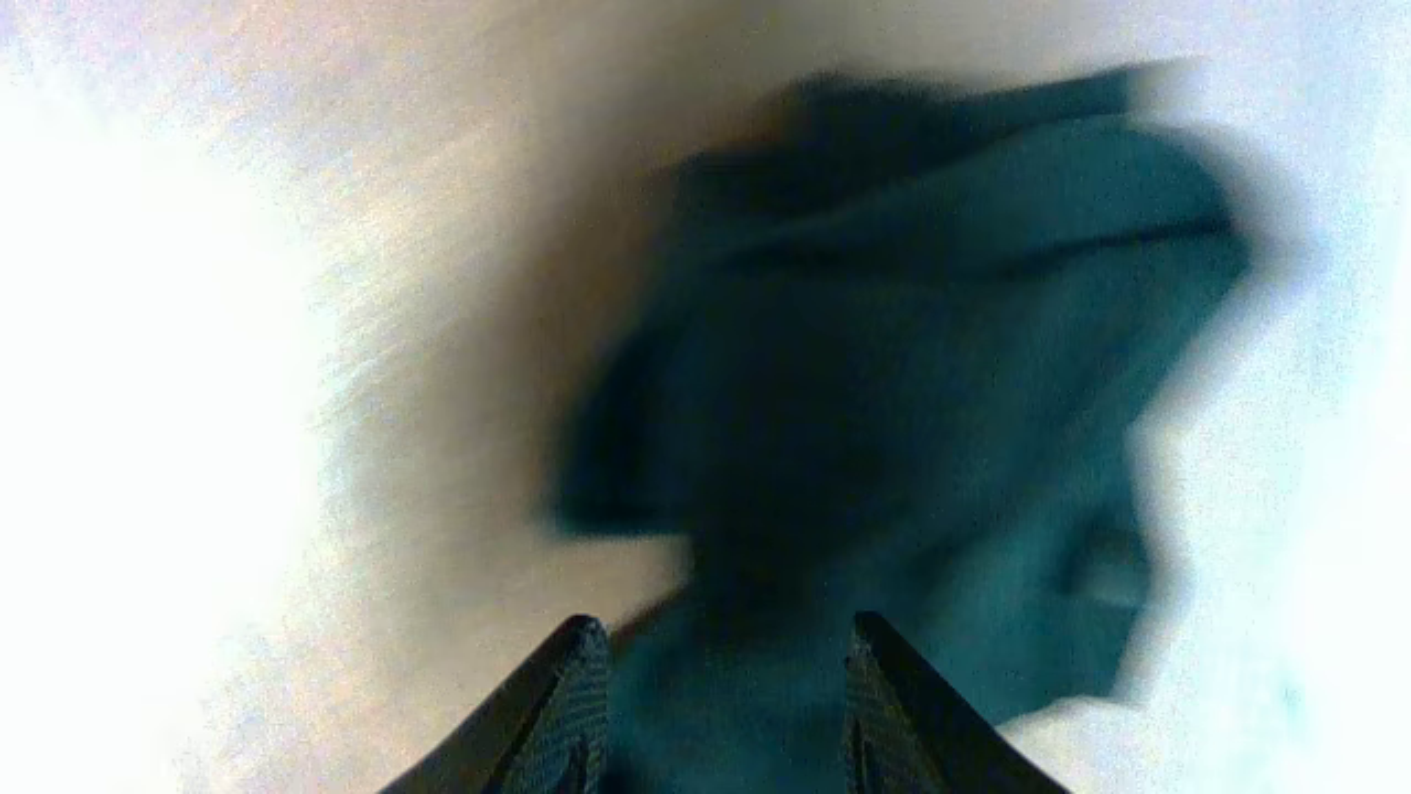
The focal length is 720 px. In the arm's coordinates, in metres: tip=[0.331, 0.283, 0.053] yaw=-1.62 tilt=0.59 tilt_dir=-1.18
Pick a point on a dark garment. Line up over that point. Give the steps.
Dark garment: at (949, 274)
Spot straight below the gripper: (551, 506)
Error right in the image ≈ 0.089 m
Error up in the image ≈ 0.046 m
Image right, in the arm's axes = (cos(yaw), sin(yaw)) = (cos(-1.62), sin(-1.62)) = (-0.049, -0.999)
Image up, in the arm's axes = (-sin(yaw), cos(yaw)) = (0.999, -0.049)
Move = error right × image right + error up × image up = 0.089 × (-0.049, -0.999) + 0.046 × (0.999, -0.049) = (0.042, -0.091) m
New position = tip + move = (0.331, 0.283) + (0.042, -0.091) = (0.373, 0.192) m
Distance to move = √(0.042² + (-0.091)²) = 0.100 m
Lined up to begin with (within 0.02 m)? 0.100 ≥ 0.02, so no
